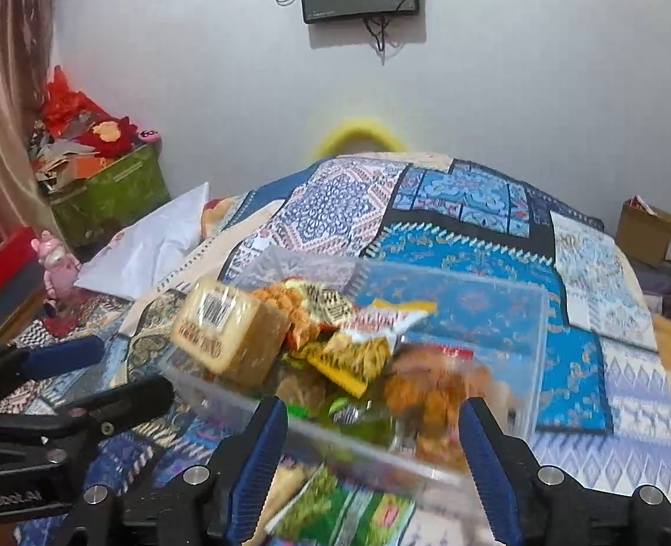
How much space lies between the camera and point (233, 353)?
208 millimetres

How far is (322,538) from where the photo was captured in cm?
16.6

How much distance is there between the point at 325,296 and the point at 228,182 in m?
1.45

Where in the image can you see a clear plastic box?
(515,328)

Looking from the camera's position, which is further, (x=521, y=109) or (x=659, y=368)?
(x=521, y=109)

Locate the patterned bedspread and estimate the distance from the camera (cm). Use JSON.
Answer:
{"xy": [615, 397], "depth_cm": 21.3}

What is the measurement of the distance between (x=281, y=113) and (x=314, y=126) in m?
0.14

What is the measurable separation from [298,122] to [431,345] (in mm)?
1311

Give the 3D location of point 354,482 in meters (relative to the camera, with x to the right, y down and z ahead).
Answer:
(0.009, 0.125, 0.192)

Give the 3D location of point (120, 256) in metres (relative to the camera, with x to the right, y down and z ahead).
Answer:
(-0.601, -0.064, 0.881)

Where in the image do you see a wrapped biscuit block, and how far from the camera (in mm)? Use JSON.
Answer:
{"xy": [232, 328], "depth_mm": 217}

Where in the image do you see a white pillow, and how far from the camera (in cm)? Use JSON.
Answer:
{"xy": [147, 248], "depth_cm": 84.8}

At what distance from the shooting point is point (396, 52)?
1085 mm

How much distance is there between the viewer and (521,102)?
3.435ft

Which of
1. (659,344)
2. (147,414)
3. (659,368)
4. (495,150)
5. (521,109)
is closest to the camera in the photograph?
(147,414)

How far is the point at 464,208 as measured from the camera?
46.0cm

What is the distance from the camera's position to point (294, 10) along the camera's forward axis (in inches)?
42.09

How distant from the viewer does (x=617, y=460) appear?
16.8cm

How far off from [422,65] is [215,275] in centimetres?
106.8

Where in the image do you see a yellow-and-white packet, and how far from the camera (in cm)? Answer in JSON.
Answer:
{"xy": [381, 328], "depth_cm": 22.8}

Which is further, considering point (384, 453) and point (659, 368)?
point (659, 368)

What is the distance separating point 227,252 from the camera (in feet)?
1.51

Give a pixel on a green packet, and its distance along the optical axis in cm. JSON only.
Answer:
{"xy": [346, 521], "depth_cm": 17.1}
